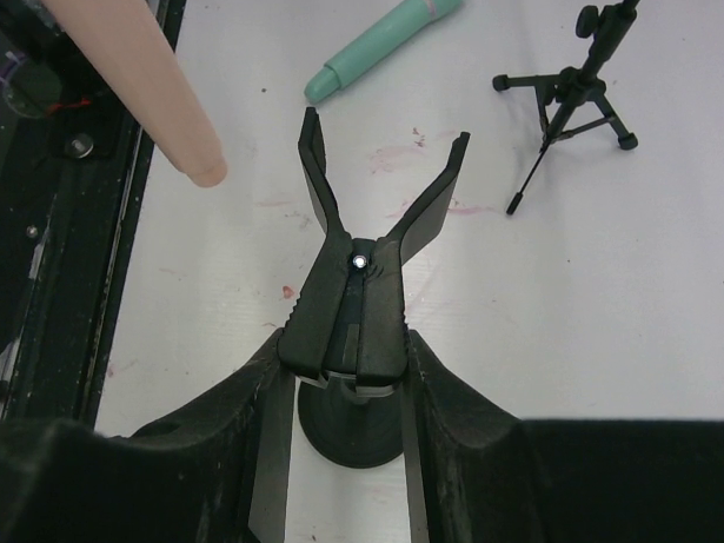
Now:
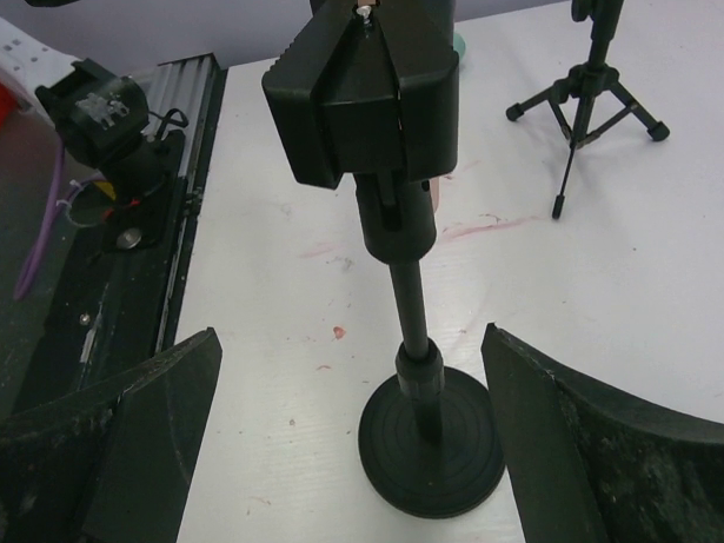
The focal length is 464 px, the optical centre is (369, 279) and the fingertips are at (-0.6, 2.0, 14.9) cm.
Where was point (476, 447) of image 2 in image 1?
[395, 419]
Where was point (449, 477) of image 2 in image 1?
[369, 441]
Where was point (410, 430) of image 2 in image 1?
[343, 396]
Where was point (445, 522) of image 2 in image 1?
[356, 472]
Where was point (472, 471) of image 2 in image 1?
[388, 439]
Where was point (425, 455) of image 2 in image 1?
[352, 420]
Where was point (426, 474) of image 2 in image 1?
[351, 436]
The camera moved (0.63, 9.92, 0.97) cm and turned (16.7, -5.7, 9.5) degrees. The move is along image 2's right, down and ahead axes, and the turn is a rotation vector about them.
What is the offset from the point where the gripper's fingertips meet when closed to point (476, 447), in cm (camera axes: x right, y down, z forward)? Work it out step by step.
Same point in image 1: (395, 419)
Lens distortion: small
Without the rotation = (395, 419) rotated by (-16.7, 5.7, -9.5) degrees = (488, 577)
Disparity in y = 577 - 447 = 130 px
Pixels from centre = 577 - 279 = 298 px
Depth = (focal length × move down - pixels from centre × move ahead) / disparity = (464 × 9.92 - 298 × 0.97) / 130 = (4602.88 - 289.06) / 130 = 4313.82 / 130 = 33.2 cm
Right of the camera = (x - centre x) × depth / focal length = (476 - 369) × 33.2 / 464 = 7.7 cm
Down from the camera = (y - centre y) × depth / focal length = (447 - 279) × 33.2 / 464 = 12.0 cm
Offset = (right, down, depth) - fingertips = (7.7, 12.0, 33.2) - (-0.6, 2.0, 14.9) = (8.3, 10.0, 18.3) cm
Is that point where the fingertips would close? no
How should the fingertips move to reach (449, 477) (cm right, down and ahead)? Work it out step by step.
Same point in image 1: (369, 441)
Lens distortion: small
Without the rotation = (369, 441) rotated by (-16.7, 5.7, -9.5) degrees = (463, 610)
Disparity in y = 610 - 477 = 133 px
Pixels from centre = 610 - 279 = 331 px
Depth = (focal length × move down - pixels from centre × move ahead) / disparity = (464 × 9.92 - 331 × 0.97) / 133 = (4602.88 - 321.07) / 133 = 4281.81 / 133 = 32.2 cm
Right of the camera ≈ 5.6 cm
Down from the camera ≈ 13.9 cm
Offset = (right, down, depth) - fingertips = (5.6, 13.9, 32.2) - (-0.6, 2.0, 14.9) = (6.2, 11.9, 17.3) cm
Is that point where the fingertips would close? no
